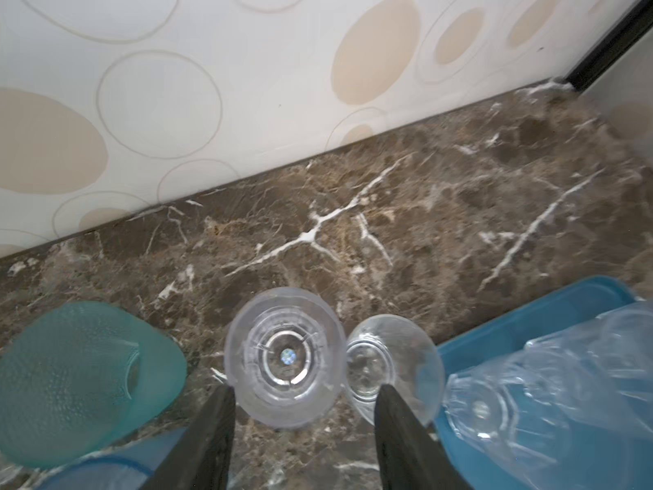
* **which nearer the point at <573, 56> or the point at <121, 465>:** The point at <121, 465>.
